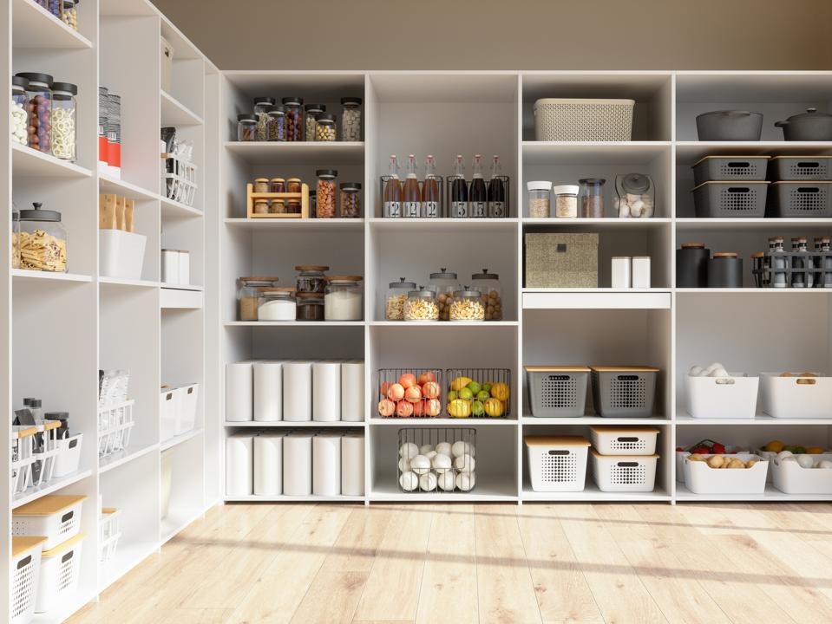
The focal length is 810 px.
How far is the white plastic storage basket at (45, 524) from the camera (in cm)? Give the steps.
Edges: (12, 522), (81, 522)
Actual span ≈ 21.3 cm
Span in pixels = 81 − 12 = 69 px
Depth = focal length × actual span ÷ span in pixels = 810 × 21.3 ÷ 69 = 250.0 cm
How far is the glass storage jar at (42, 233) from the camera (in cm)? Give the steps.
Edges: (41, 203), (41, 271)
Actual span ≈ 20.7 cm
Span in pixels = 271 − 203 = 68 px
Depth = focal length × actual span ÷ span in pixels = 810 × 20.7 ÷ 68 = 246.6 cm
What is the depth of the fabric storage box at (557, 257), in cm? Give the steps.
Edges: (524, 260), (598, 260)
Actual span ≈ 37.4 cm
Span in pixels = 598 − 524 = 74 px
Depth = focal length × actual span ÷ span in pixels = 810 × 37.4 ÷ 74 = 409.4 cm
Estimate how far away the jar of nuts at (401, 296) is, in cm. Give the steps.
Edges: (405, 278), (387, 320)
Actual span ≈ 23.5 cm
Span in pixels = √((405 − 387)² + (320 − 278)²) = 46 px
Depth = focal length × actual span ÷ span in pixels = 810 × 23.5 ÷ 46 = 413.8 cm
